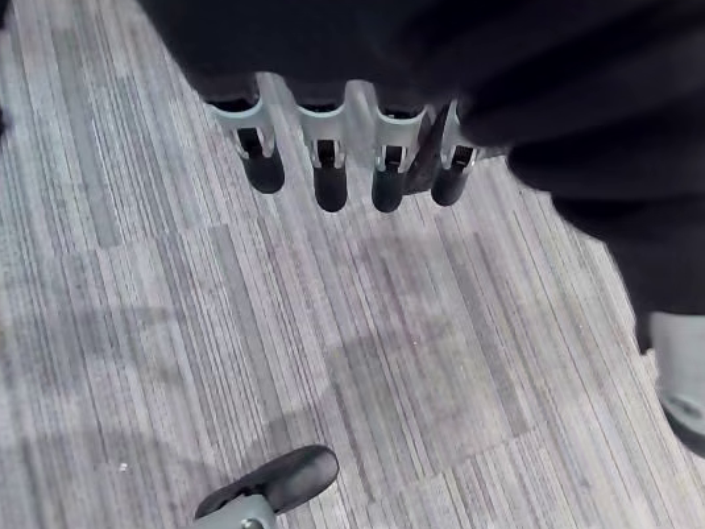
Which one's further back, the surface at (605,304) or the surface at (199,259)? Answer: The surface at (605,304)
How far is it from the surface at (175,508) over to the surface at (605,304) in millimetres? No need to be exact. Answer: 788 millimeters
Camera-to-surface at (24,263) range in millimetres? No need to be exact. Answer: 601 millimeters
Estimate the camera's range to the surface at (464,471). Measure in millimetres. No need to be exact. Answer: 609 millimeters
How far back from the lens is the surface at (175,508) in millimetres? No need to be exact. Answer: 534 millimeters
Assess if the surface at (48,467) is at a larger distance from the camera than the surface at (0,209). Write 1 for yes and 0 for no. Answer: 0
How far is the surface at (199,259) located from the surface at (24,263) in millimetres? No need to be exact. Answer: 228 millimeters
